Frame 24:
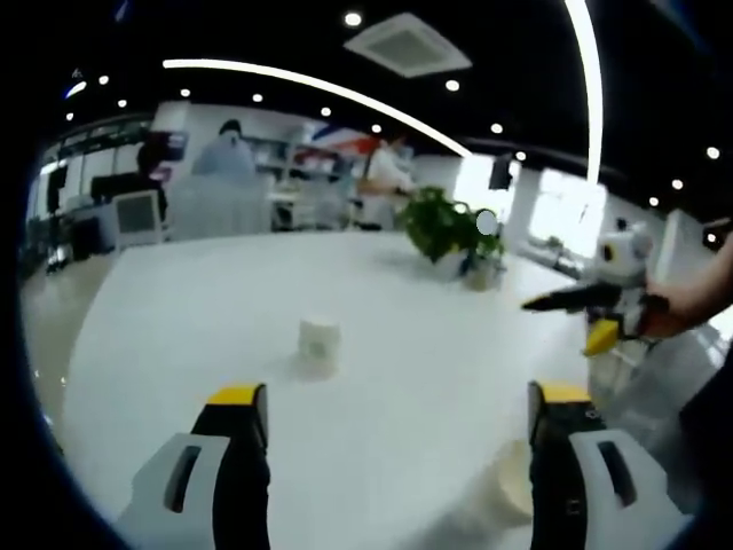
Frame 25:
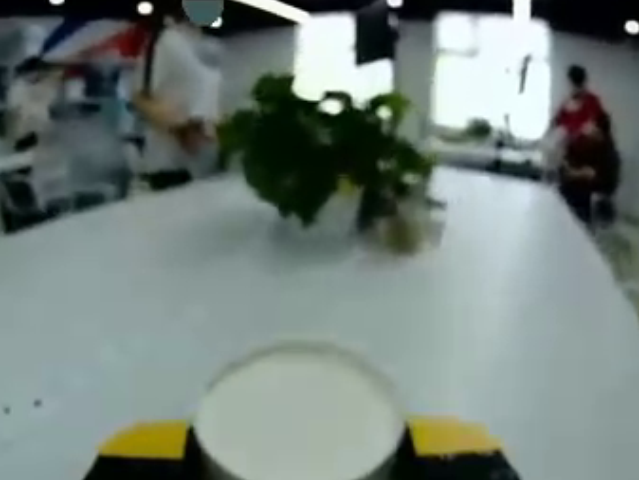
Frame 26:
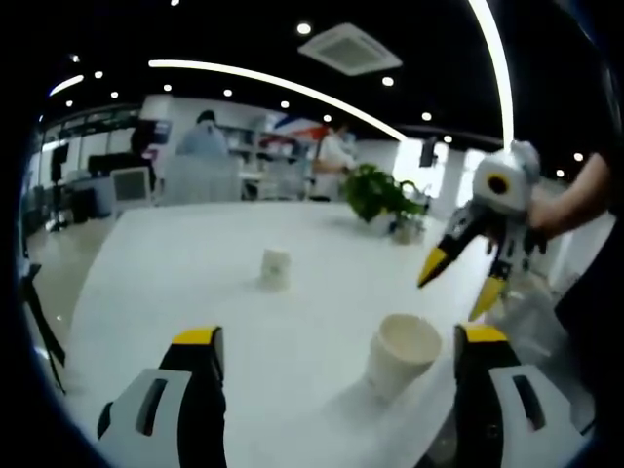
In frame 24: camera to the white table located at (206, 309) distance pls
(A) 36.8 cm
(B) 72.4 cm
A

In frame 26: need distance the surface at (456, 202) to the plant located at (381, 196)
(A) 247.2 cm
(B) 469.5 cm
B

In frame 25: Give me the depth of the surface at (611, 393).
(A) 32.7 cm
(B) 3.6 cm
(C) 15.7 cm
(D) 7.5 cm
A

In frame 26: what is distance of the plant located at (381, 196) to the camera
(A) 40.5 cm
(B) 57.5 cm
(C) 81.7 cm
C

